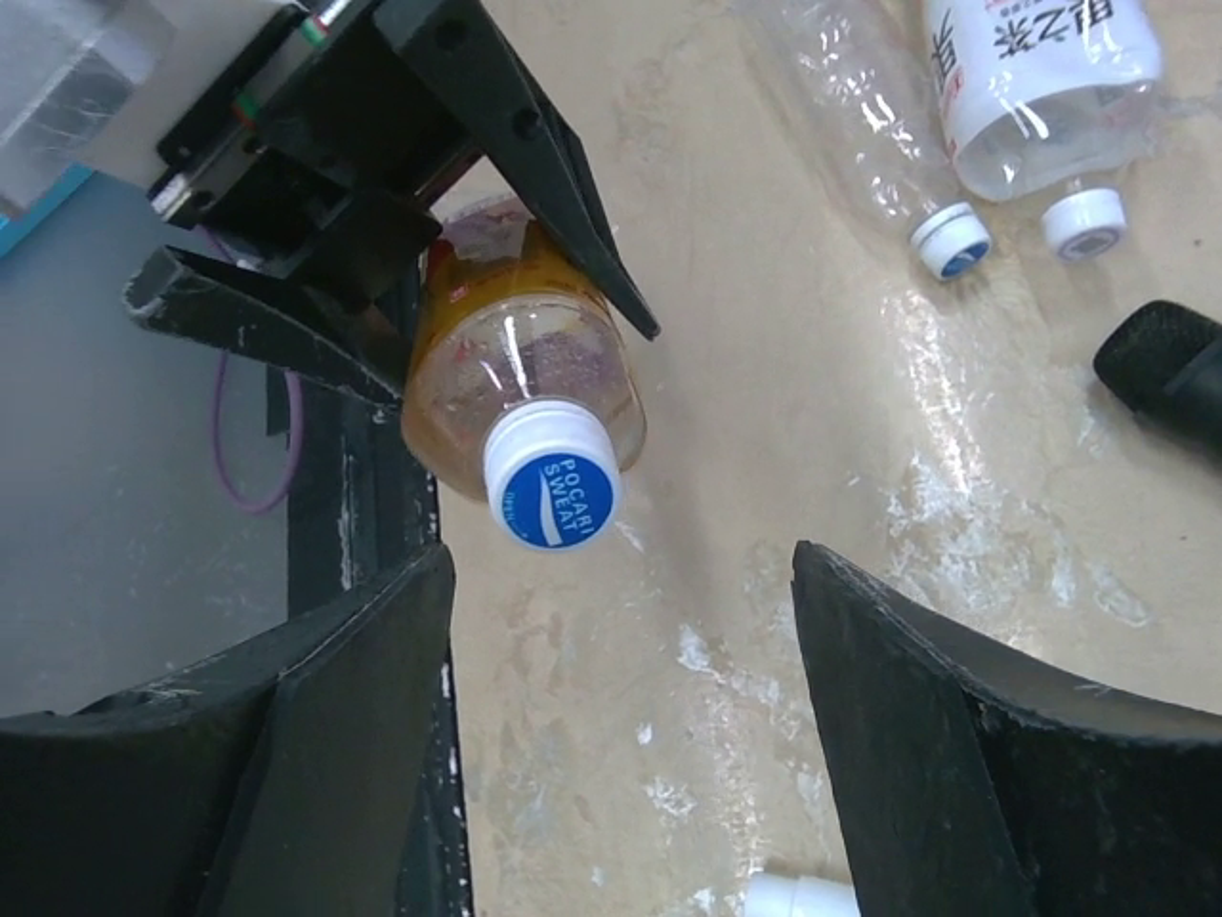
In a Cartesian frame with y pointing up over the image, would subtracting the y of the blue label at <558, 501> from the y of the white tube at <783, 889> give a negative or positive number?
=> negative
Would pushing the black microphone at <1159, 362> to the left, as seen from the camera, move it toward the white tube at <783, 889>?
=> yes
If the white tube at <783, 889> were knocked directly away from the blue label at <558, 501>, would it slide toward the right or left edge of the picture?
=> right
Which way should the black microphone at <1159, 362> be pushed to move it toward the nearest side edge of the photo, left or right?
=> right
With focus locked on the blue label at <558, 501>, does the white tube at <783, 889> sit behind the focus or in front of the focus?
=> behind the focus
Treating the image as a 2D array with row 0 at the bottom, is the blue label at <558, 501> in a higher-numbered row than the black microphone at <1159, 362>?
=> no
